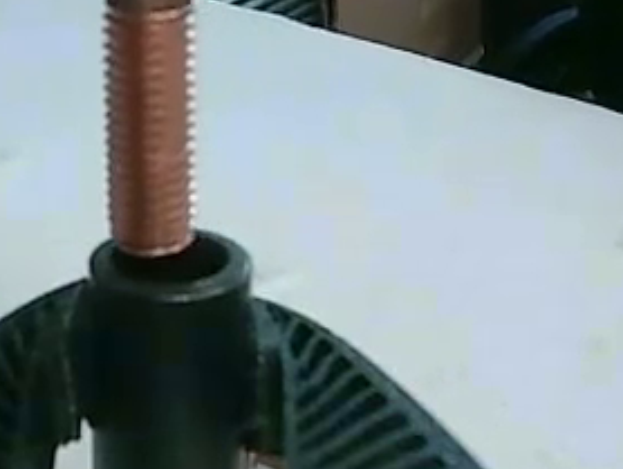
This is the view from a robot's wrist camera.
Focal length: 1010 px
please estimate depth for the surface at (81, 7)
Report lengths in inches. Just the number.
23.2
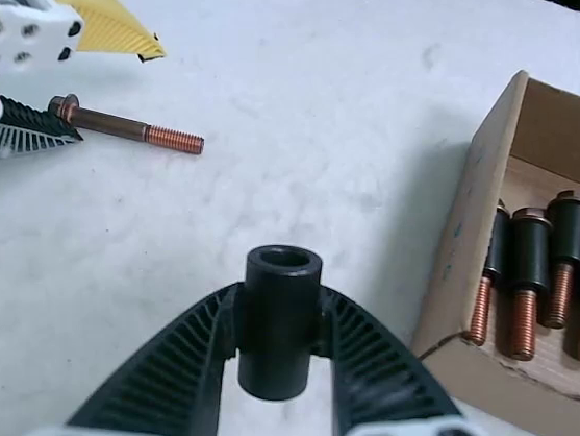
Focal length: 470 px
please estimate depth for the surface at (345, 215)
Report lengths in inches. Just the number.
9.2
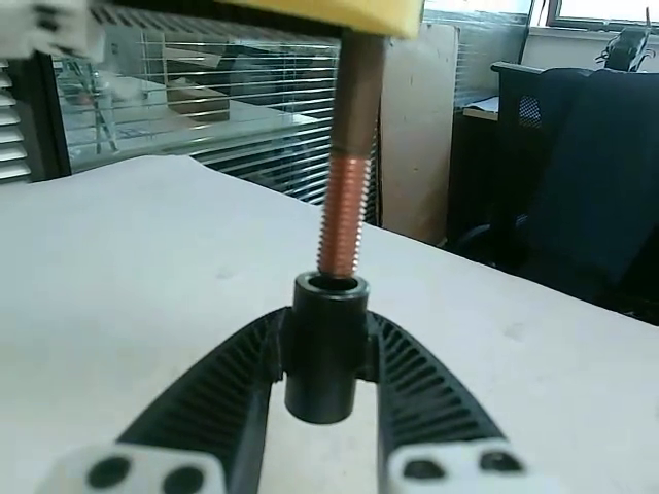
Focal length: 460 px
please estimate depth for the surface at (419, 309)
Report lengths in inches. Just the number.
15.7
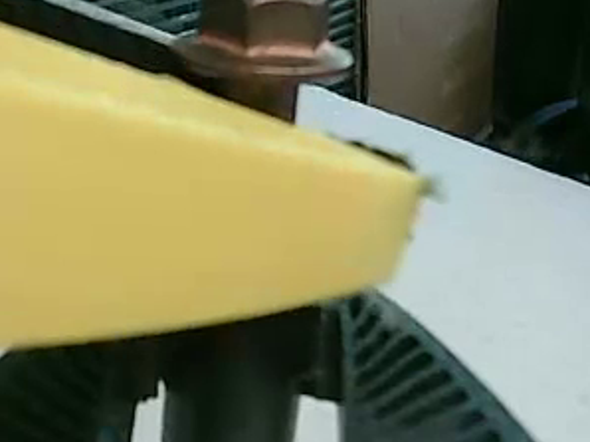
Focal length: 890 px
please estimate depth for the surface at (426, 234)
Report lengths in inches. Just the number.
16.6
